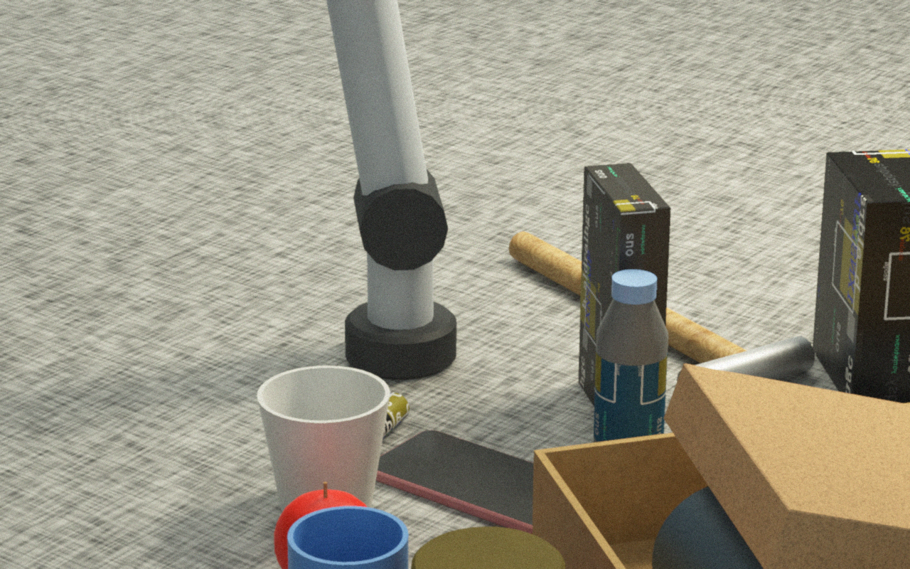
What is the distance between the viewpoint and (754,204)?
6.595ft

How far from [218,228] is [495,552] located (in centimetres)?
82.1

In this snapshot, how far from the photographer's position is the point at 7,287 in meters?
1.82

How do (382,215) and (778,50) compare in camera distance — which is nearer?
(382,215)

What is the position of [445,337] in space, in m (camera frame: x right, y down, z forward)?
(-0.007, 0.040, 1.663)

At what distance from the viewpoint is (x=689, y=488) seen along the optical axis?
4.679 feet

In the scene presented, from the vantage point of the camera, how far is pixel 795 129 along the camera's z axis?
2208 mm

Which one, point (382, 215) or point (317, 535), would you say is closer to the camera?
point (317, 535)

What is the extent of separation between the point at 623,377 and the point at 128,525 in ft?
1.13

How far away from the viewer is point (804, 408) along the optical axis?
1.33 m

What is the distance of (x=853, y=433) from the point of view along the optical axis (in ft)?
4.33

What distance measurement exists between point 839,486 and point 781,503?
5.7 cm

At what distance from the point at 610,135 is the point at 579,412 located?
2.056 ft

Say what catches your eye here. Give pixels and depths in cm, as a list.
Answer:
- cup (324, 442): 141.7 cm

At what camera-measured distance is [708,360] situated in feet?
5.47

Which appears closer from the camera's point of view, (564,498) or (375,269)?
(564,498)

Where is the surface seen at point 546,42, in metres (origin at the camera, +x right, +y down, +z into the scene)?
(0.102, -0.271, 2.486)

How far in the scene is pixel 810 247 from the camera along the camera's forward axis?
6.279 ft
